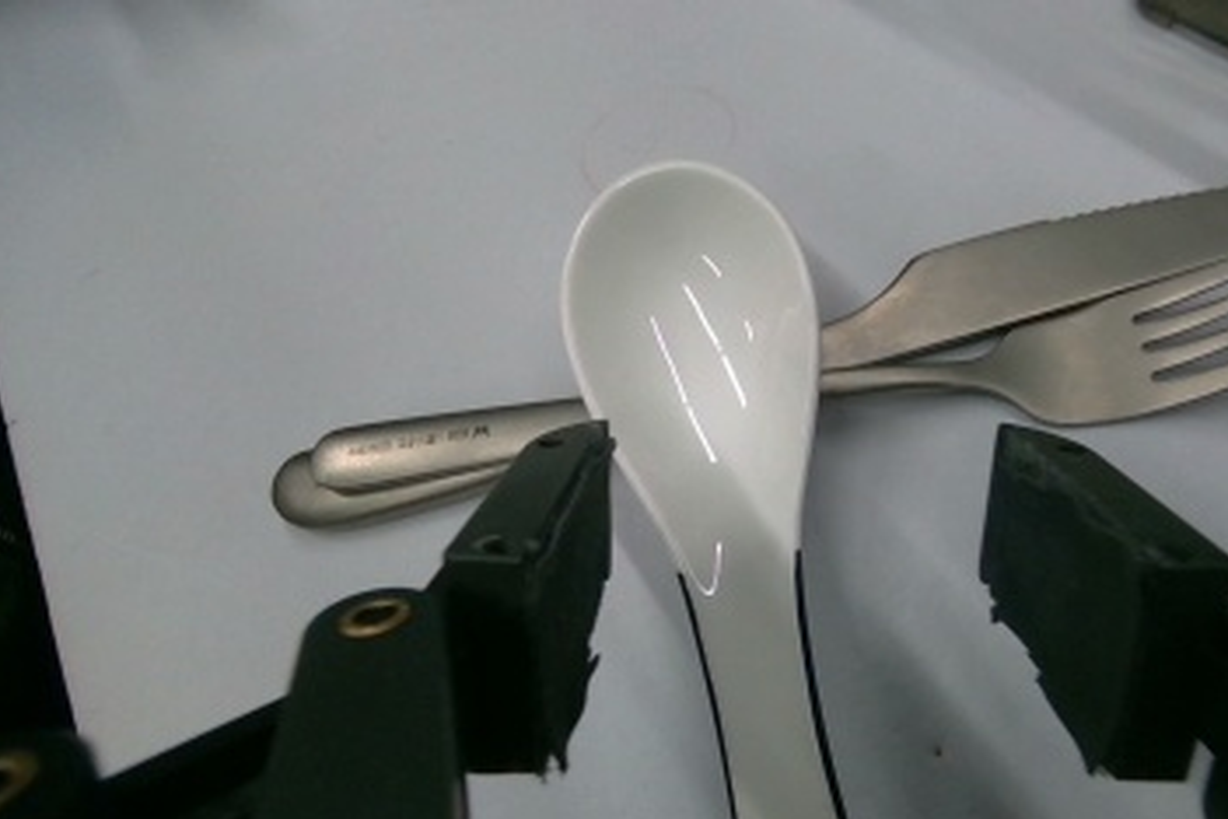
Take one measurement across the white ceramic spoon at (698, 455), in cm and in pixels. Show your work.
Physical size ≈ 8.4 cm
Edge pixels: (681, 164), (714, 713)
Size in pixels = √((714 − 681)² + (713 − 164)²) = 550 px
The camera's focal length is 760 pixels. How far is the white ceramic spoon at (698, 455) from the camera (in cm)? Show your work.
Distance from the camera = focal length × physical size ÷ size in pixels = 760 × 8.4 ÷ 550 = 11.6 cm
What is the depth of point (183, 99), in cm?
24.5
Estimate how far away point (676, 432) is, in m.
0.112
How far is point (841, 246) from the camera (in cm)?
15.8
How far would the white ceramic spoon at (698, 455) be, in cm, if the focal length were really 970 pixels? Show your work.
Distance from the camera = focal length × physical size ÷ size in pixels = 970 × 8.4 ÷ 550 = 14.8 cm
